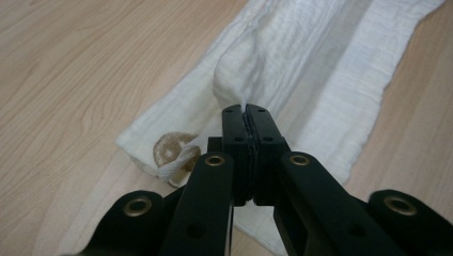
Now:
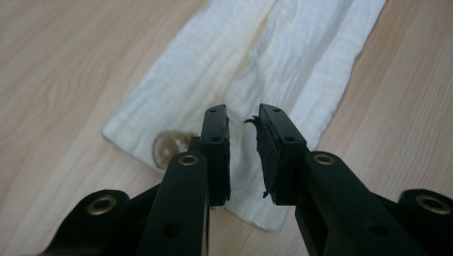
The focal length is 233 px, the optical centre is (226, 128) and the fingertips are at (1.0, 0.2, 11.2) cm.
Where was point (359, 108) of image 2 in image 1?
[391, 141]
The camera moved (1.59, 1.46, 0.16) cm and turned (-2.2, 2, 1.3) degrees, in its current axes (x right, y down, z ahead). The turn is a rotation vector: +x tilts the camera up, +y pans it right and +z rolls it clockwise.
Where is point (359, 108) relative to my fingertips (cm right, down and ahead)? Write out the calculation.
Match in image 1: (391, 141)
Lens distortion: small
Without the rotation = (391, 141) rotated by (2.2, -2, -1.3) degrees = (379, 128)
Disparity in x = 379 - 359 = 20 px
Pixels from centre = 379 - 226 = 153 px
Depth = (focal length * move right - pixels from centre * move ahead) / disparity = (233 * 1.59 - 153 * 0.16) / 20 = (370.47 - 24.48) / 20 = 345.99 / 20 = 17.3 cm
Right of the camera = (x - centre x) * depth / focal length = (359 - 226) * 17.3 / 233 = 9.9 cm
Down from the camera = (y - centre y) * depth / focal length = (108 - 128) * 17.3 / 233 = -1.5 cm
From the fingertips = (right, down, depth) - fingertips = (9.9, -1.5, 17.3) - (1.0, 0.2, 11.2) = (8.9, -1.7, 6.1) cm
Between the fingers? no
